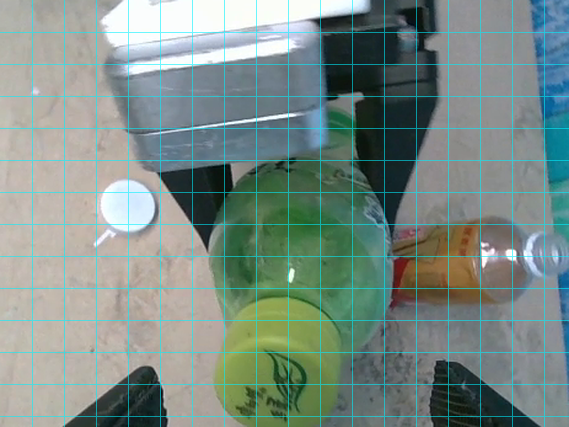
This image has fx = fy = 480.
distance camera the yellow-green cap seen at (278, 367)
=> ~4.2 in
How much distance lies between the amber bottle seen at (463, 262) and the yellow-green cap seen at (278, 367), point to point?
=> ~10.6 in
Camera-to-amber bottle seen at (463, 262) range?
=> ~13.5 in
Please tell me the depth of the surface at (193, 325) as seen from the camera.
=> ~14.5 in
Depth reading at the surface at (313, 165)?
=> ~6.2 in
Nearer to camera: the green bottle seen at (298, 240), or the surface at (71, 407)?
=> the green bottle seen at (298, 240)
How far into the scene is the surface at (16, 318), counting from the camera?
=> ~12.3 in
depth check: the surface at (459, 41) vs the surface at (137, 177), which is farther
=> the surface at (459, 41)
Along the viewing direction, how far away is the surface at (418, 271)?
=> ~14.9 in
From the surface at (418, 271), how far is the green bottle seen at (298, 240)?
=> ~10.5 in
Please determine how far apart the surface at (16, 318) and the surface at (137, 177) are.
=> ~5.0 in
